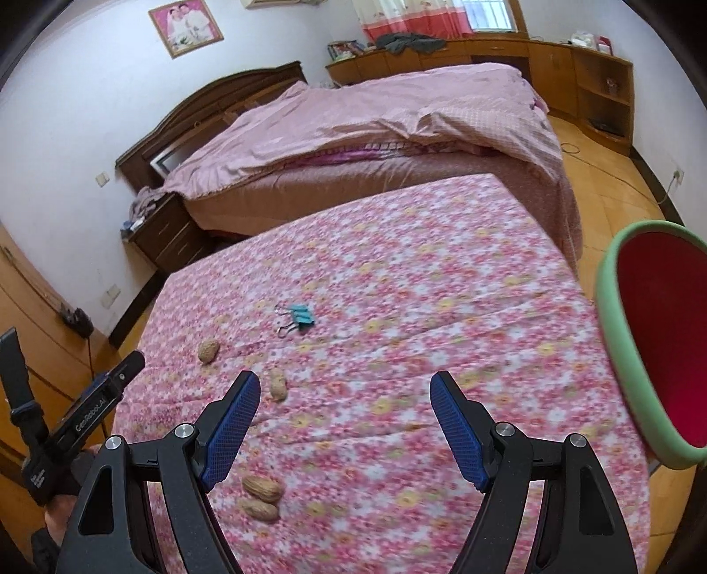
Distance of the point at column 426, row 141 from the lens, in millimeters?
573 mm

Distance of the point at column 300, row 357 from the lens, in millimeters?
224 mm

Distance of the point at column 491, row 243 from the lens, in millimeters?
225 mm

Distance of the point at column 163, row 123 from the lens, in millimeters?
1312 mm

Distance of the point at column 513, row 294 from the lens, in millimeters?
186 mm

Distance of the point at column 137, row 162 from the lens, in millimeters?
1276 mm

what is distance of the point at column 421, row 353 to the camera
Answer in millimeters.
187 mm

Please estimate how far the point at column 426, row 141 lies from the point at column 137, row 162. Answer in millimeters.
1874 mm

